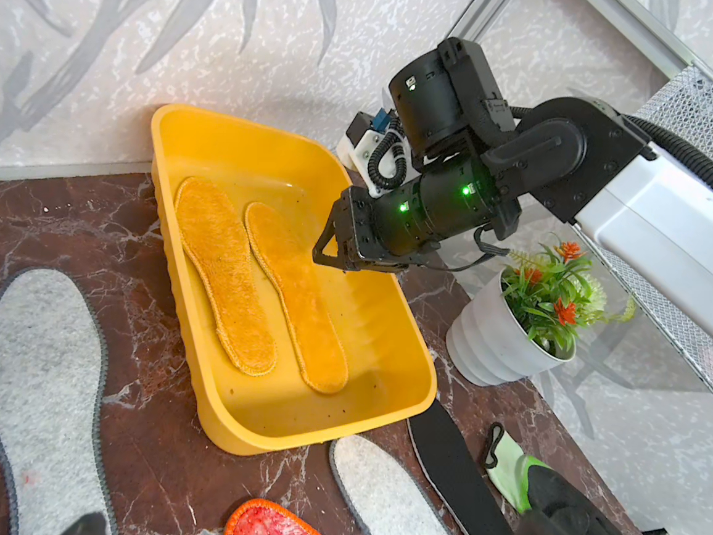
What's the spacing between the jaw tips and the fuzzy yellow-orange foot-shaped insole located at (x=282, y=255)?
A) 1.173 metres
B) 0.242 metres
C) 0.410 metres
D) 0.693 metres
C
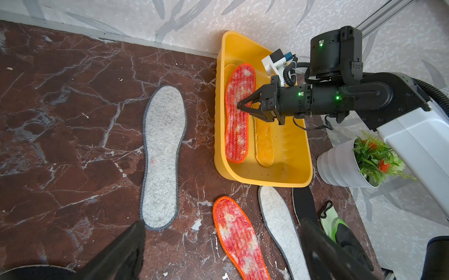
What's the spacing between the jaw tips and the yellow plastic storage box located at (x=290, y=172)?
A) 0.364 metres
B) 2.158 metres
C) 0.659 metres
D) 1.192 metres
A
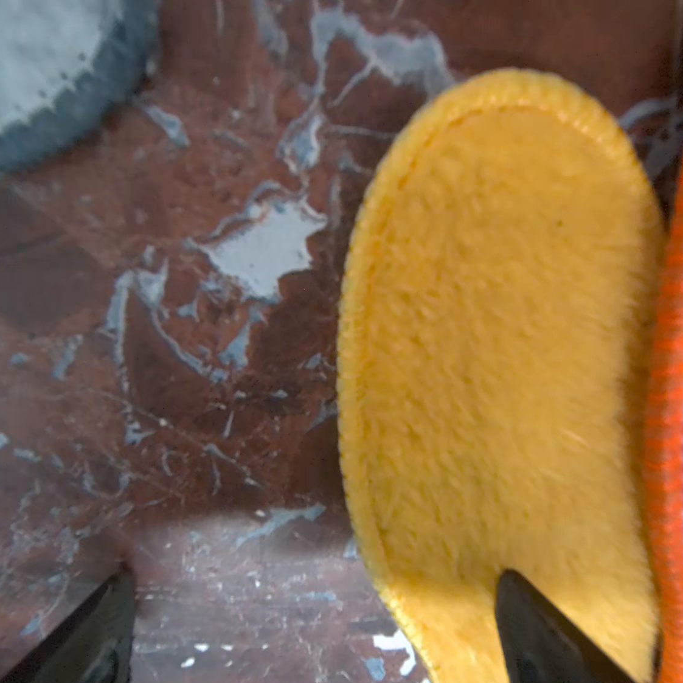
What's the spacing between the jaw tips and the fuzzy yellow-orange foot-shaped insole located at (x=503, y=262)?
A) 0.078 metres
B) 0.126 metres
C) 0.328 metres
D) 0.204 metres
A
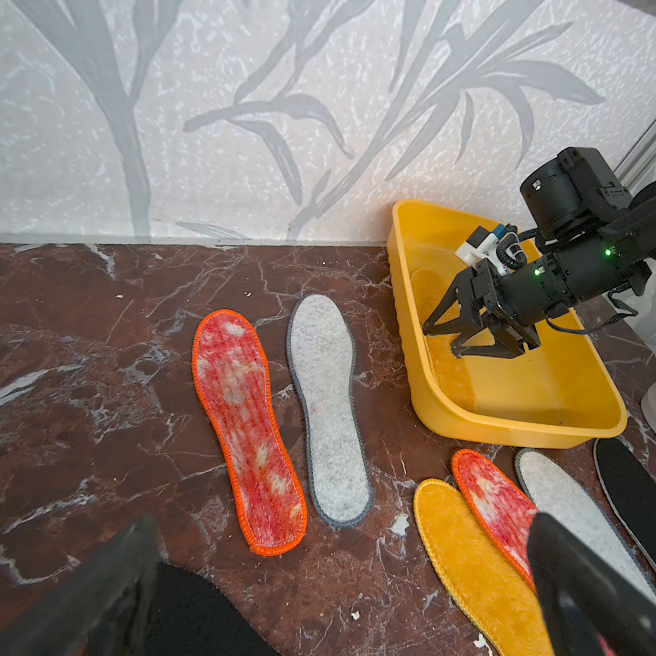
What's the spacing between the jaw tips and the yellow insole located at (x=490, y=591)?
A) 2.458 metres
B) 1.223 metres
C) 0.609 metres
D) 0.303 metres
D
